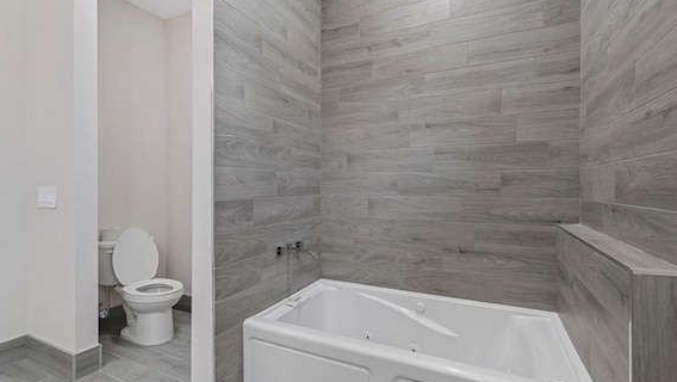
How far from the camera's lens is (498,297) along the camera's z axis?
1884mm

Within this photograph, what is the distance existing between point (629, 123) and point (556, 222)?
0.81 metres

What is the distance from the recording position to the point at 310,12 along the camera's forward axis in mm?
2279

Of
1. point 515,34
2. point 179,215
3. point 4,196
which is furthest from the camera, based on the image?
point 179,215

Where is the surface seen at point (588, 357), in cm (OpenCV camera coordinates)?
(102, 68, 122)

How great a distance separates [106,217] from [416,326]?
109 inches

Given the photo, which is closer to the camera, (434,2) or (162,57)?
(434,2)

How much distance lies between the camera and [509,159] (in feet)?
6.03

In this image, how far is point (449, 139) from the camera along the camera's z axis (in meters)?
1.98

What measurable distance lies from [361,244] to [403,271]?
0.35 meters

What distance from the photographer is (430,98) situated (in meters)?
2.03

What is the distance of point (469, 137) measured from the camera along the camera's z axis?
1928 millimetres

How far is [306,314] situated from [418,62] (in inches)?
72.0

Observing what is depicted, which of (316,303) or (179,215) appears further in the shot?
(179,215)

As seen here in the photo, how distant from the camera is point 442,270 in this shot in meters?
2.03

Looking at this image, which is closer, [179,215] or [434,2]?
[434,2]

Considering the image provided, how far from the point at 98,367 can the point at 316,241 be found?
5.35 ft

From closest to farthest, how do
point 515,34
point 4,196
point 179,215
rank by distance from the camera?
point 515,34 < point 4,196 < point 179,215

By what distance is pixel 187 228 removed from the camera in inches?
126

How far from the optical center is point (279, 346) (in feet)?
5.17

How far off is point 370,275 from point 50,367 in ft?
7.14

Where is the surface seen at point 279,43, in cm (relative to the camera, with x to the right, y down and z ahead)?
(-37, -93, 198)

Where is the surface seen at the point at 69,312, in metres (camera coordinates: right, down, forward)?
(-1.71, 0.77, 2.06)
